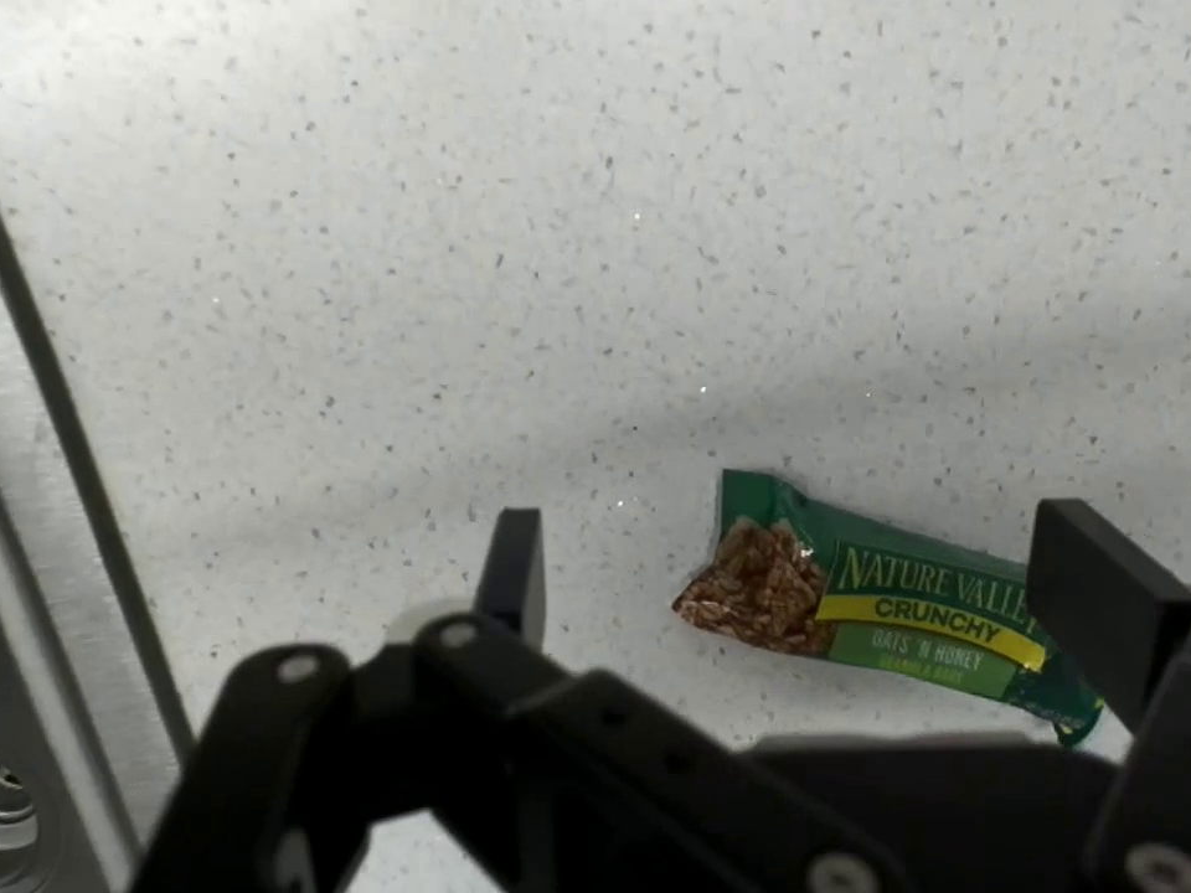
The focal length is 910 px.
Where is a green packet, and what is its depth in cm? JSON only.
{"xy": [847, 590], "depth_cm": 25.1}
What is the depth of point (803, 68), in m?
0.24
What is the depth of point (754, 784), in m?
0.08
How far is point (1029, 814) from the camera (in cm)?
8.4
